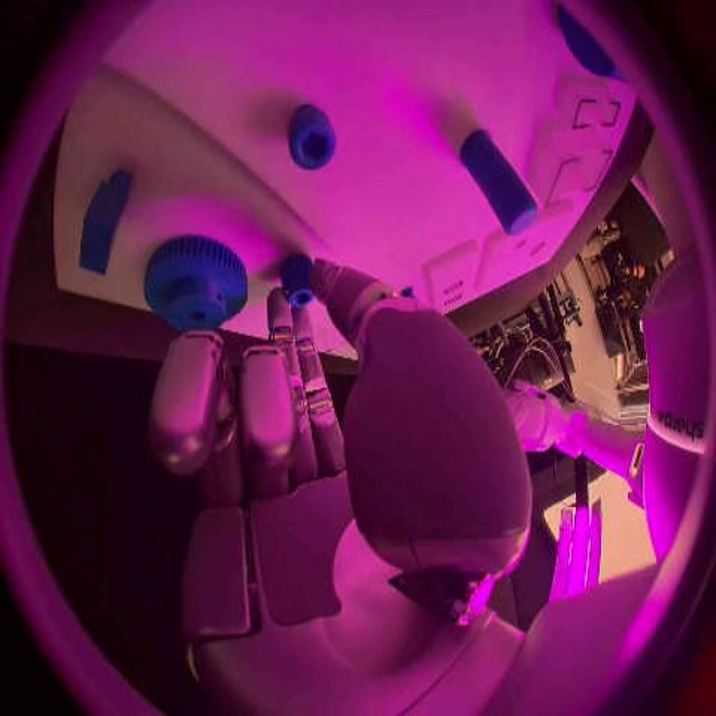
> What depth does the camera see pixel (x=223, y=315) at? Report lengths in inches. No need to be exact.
4
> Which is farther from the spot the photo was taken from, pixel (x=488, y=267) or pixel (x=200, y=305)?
pixel (x=488, y=267)
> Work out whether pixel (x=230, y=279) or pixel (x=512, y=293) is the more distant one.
pixel (x=512, y=293)
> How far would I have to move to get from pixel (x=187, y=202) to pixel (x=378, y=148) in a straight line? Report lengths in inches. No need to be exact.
3
